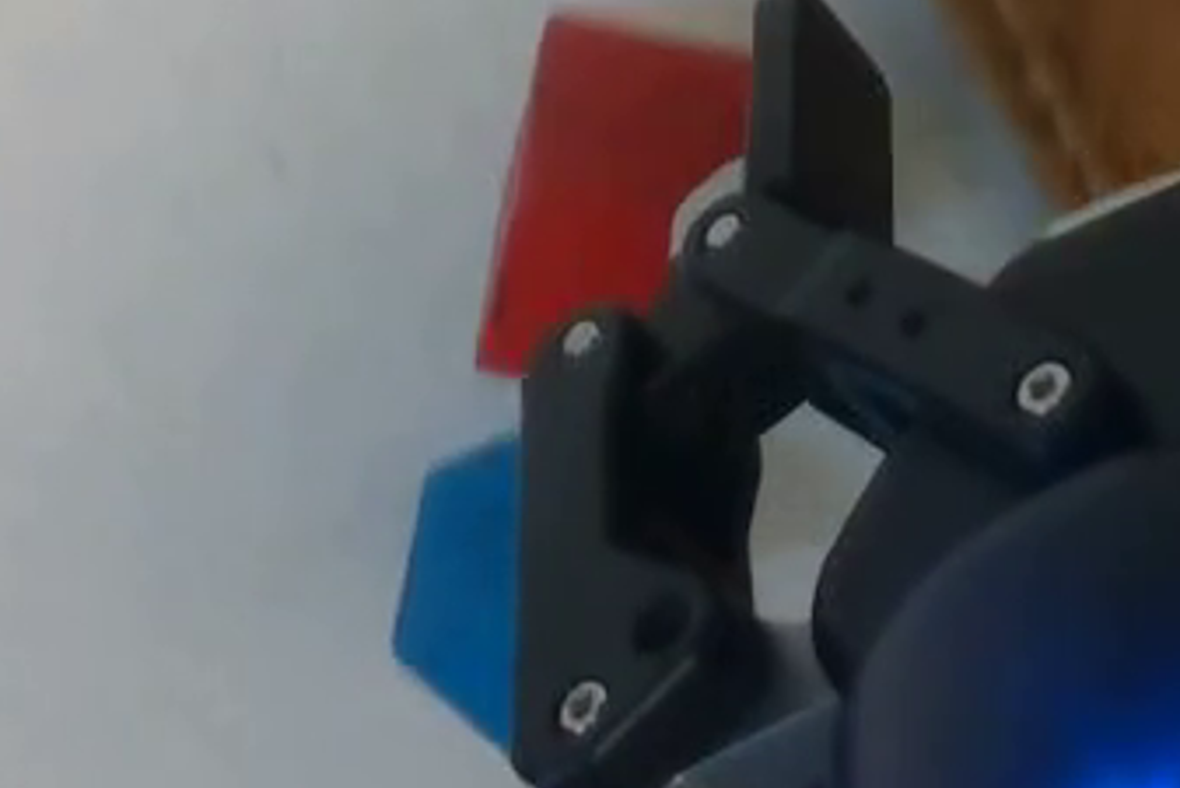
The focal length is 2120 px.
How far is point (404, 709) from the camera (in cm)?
53.6
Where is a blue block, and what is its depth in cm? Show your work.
Position in the image: (456, 607)
Edges: (452, 704), (459, 459)
Apparent size = √((459 − 452)² + (704 − 459)²) = 245 px
Actual size ≈ 5.3 cm
Distance = focal length × actual size ÷ apparent size = 2120 × 5.3 ÷ 245 = 45.9 cm
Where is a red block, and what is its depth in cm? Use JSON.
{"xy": [635, 117], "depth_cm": 37.6}
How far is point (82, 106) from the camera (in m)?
0.405
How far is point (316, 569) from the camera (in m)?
0.498
